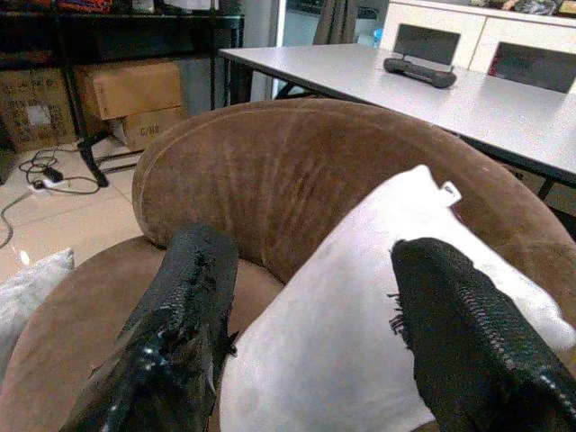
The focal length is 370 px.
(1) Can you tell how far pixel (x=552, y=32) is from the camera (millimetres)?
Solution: 1034 millimetres
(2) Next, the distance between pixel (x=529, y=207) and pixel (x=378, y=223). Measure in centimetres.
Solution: 26.1 centimetres
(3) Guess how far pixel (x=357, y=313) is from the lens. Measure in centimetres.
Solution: 31.9 centimetres
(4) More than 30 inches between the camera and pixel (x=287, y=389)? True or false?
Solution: false
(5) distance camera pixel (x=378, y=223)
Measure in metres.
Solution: 0.368 metres
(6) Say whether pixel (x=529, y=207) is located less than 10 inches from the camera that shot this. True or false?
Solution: false
